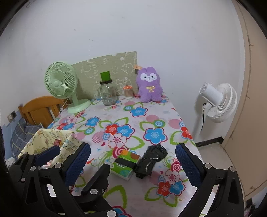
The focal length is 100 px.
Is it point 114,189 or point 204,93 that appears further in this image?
point 204,93

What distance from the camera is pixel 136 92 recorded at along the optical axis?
0.691 metres

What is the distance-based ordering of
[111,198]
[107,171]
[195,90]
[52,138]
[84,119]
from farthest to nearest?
[195,90] > [84,119] > [52,138] > [111,198] > [107,171]

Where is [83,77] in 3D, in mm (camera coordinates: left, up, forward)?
(344, 263, 632)

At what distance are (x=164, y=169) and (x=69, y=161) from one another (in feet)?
0.760

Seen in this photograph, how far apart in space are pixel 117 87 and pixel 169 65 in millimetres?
384

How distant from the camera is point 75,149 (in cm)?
23.8

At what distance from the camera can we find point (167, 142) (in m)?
0.306

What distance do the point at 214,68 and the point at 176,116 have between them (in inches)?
23.39

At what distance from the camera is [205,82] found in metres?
0.620

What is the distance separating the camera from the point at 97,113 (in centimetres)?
52.4

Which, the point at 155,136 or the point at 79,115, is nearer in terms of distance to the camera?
the point at 155,136

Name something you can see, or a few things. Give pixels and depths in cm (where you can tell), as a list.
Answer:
- glass jar (108, 95)
- white fan (220, 101): 47.7 cm
- green desk fan (61, 83): 42.1 cm

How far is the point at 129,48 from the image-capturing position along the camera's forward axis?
21.21 inches

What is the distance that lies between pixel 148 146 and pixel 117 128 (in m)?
0.166

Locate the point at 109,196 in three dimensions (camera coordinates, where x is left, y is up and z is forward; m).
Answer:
(0.055, -0.191, 0.179)

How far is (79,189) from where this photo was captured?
0.623 feet

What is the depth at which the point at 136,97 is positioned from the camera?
62.7cm
